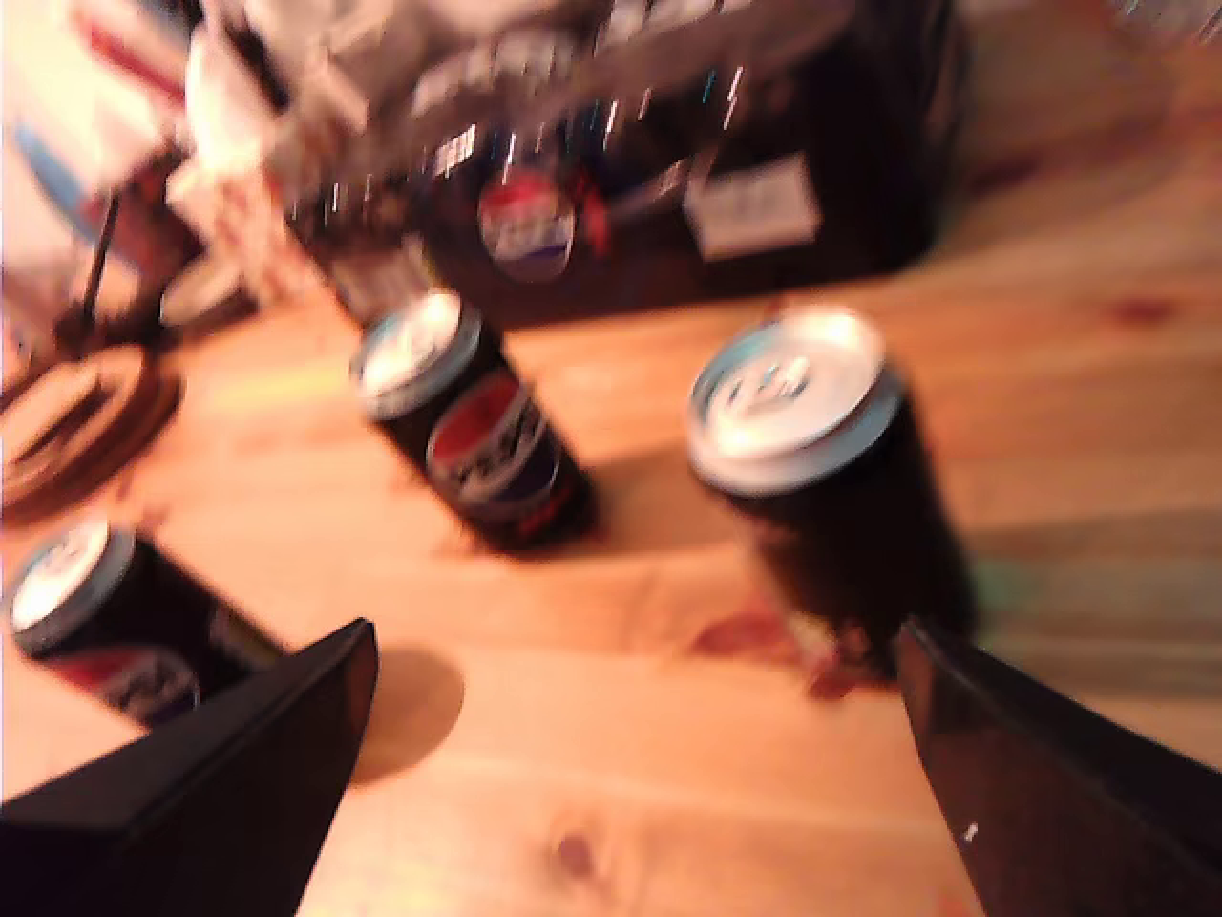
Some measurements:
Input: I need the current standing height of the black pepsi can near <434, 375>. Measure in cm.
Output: 11.3
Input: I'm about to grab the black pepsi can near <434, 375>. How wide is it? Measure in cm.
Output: 5.5
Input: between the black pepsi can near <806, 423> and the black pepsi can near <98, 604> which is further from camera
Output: black pepsi can near <98, 604>
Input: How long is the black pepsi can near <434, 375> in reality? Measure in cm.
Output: 11.8
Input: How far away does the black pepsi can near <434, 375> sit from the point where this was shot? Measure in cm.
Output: 33.2
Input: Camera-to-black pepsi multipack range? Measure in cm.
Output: 43.9
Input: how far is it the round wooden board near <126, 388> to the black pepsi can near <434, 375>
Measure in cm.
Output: 48.6
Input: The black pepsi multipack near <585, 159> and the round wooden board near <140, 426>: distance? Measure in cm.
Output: 45.3
